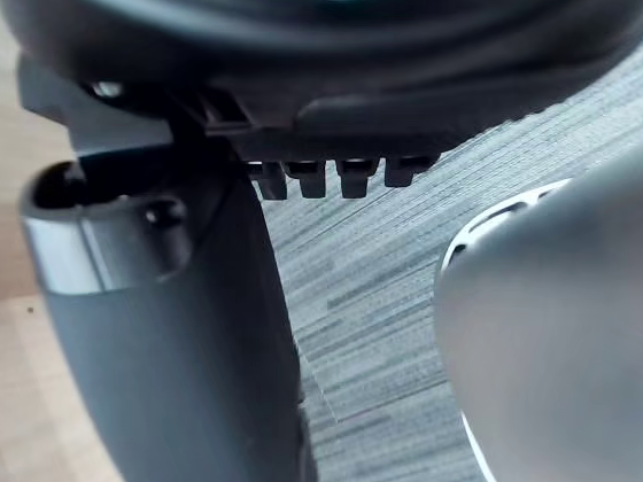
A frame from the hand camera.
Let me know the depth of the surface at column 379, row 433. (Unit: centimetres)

Maybe 60.4 centimetres.

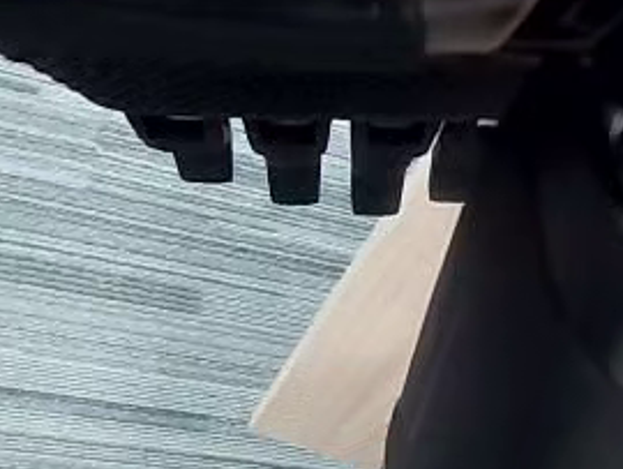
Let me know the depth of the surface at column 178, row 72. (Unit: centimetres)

Maybe 6.4 centimetres.

